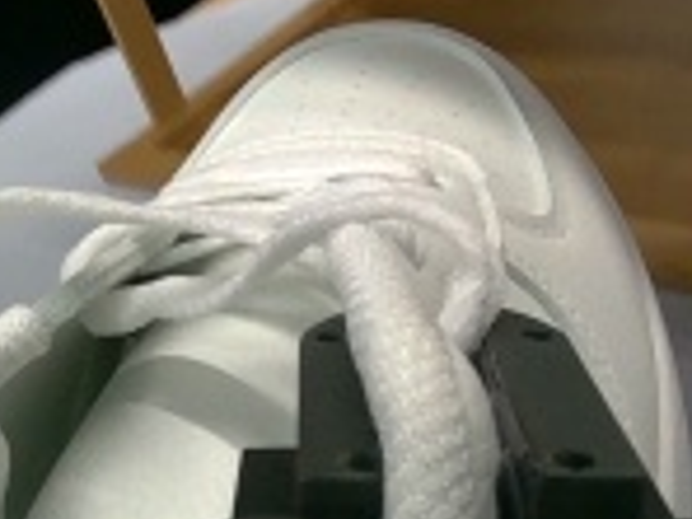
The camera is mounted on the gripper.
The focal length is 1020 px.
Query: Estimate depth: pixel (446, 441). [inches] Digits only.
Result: 3.4
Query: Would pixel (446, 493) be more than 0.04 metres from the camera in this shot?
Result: yes
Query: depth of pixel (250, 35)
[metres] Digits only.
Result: 0.589
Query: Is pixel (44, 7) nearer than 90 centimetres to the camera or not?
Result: no
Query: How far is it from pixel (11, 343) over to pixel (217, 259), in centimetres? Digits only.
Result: 4.9
